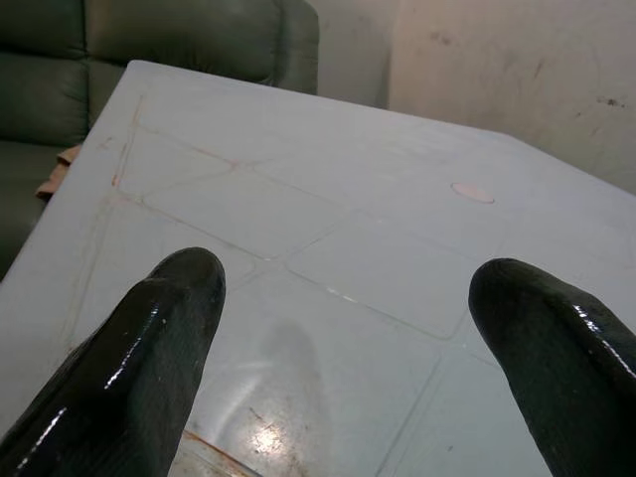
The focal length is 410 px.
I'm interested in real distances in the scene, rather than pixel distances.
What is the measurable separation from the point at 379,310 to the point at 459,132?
618mm

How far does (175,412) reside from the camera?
0.240ft

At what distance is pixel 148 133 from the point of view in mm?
377

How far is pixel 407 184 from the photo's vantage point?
0.427m

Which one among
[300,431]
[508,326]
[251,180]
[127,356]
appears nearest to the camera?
[127,356]

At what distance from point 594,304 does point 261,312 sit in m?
0.155

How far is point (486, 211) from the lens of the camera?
0.410 m

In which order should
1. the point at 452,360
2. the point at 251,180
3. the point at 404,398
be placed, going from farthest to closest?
the point at 251,180, the point at 452,360, the point at 404,398

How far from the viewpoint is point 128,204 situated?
0.261 meters

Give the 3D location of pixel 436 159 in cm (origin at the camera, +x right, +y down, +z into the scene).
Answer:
(15.2, -10.5, 54.4)

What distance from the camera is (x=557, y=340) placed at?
0.071m

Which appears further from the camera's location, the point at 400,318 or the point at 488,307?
the point at 400,318

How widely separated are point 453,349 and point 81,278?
7.51 inches

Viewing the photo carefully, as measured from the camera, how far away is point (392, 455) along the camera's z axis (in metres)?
0.152

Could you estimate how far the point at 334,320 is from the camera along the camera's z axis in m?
0.211

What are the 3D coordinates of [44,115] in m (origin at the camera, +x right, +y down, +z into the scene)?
(-0.681, -0.295, 0.965)

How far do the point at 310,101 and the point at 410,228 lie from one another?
0.413m

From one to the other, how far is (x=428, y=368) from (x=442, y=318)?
45 mm

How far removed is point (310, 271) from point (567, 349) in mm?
182

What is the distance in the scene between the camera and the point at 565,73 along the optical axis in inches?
36.20

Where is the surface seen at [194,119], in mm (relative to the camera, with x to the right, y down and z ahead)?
(-145, -131, 446)

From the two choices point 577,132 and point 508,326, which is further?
point 577,132

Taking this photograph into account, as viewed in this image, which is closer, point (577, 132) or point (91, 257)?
point (91, 257)
